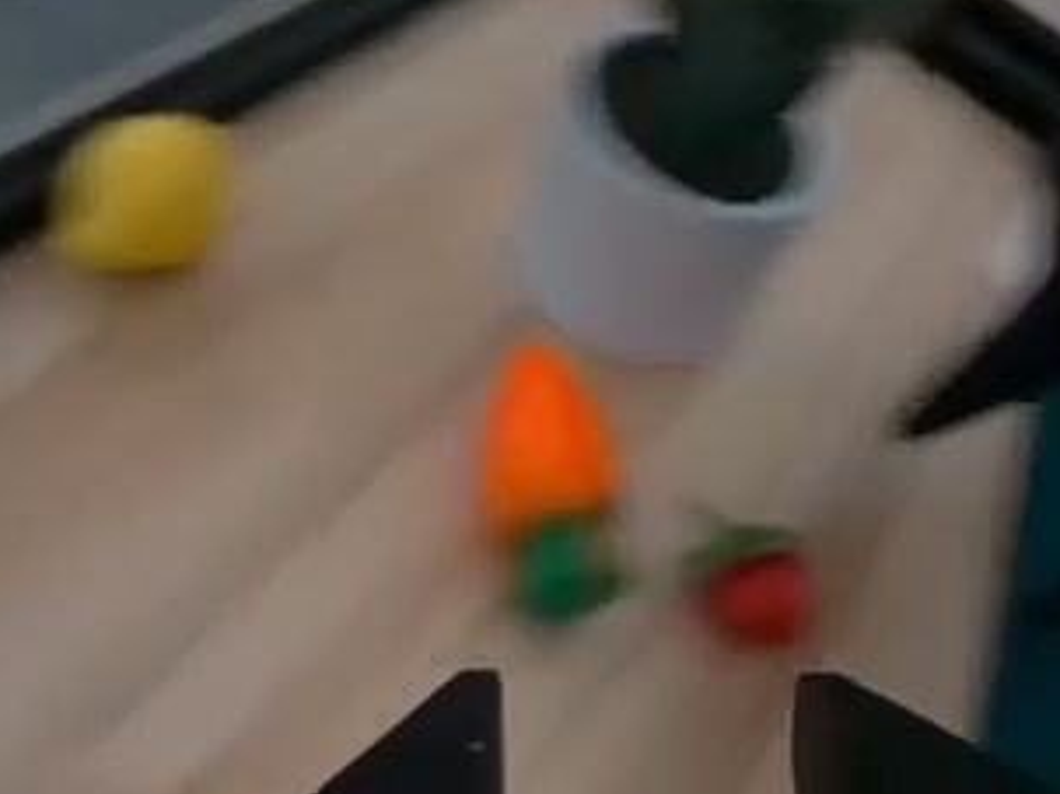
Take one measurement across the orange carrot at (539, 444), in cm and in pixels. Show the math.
Physical span: about 3.8 cm
Edge pixels: (484, 444), (610, 444)
Span in the image = 610 - 484 = 126 px
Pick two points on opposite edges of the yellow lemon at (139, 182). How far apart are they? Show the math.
Physical span: about 4.5 cm
Edge pixels: (139, 117), (139, 271)
Span in the image = 271 - 117 = 154 px
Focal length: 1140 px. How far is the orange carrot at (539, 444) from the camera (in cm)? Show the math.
Distance from the camera = focal length * physical span / span in the image = 1140 * 3.8 / 126 = 34.4 cm
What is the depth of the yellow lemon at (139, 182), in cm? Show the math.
Distance from the camera = focal length * physical span / span in the image = 1140 * 4.5 / 154 = 33.3 cm
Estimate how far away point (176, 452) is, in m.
0.330
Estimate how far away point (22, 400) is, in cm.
32.3
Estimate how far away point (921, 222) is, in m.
0.505
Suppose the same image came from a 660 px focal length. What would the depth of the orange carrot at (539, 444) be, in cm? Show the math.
Distance from the camera = focal length * physical span / span in the image = 660 * 3.8 / 126 = 19.9 cm
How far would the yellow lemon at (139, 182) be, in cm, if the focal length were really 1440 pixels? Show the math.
Distance from the camera = focal length * physical span / span in the image = 1440 * 4.5 / 154 = 42.1 cm
